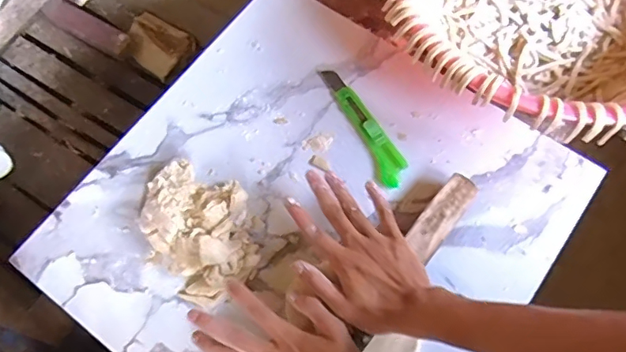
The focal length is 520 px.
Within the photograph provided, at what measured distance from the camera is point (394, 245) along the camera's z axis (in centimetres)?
53.2

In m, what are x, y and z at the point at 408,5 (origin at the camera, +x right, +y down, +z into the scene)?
(0.108, -0.193, 0.587)

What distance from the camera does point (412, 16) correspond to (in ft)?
1.876

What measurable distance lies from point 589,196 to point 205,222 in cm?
44.0

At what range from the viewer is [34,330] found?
838 mm

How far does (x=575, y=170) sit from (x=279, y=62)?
38.7 cm

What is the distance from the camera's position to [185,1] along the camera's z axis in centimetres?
102.0

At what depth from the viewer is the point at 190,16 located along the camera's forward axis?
1.069m

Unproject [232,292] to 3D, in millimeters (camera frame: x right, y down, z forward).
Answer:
(-78, 114, 507)

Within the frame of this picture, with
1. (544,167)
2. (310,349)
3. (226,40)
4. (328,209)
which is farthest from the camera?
(226,40)

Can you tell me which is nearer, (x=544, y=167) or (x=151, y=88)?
(x=544, y=167)

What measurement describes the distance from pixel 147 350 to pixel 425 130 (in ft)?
1.337

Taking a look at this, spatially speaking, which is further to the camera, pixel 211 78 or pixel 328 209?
pixel 211 78

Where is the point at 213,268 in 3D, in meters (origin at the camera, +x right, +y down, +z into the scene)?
(-0.109, 0.101, 0.565)

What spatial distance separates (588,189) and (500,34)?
8.96 inches

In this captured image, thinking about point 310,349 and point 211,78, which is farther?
point 211,78

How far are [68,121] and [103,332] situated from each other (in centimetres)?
66.6

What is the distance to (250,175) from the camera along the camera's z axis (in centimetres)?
62.5

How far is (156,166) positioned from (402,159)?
0.299 m

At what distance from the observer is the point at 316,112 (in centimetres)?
65.0

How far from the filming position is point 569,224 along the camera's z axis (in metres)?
0.593

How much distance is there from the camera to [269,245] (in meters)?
0.591

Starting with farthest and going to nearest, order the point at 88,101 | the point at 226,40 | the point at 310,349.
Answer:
the point at 88,101 > the point at 226,40 > the point at 310,349
